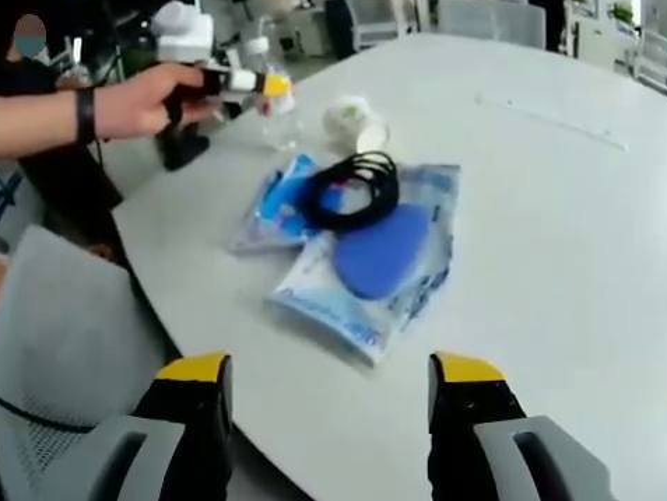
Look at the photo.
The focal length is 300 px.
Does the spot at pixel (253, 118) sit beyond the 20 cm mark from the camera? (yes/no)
Yes.
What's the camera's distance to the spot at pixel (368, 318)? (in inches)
Approx. 8.8 in.
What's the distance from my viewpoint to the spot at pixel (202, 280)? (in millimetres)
Approx. 294 mm.
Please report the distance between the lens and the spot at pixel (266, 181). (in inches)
Approx. 15.1 in.
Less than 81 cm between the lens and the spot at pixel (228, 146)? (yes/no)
Yes.
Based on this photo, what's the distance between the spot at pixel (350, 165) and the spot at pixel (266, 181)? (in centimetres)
Approx. 12.1 cm.
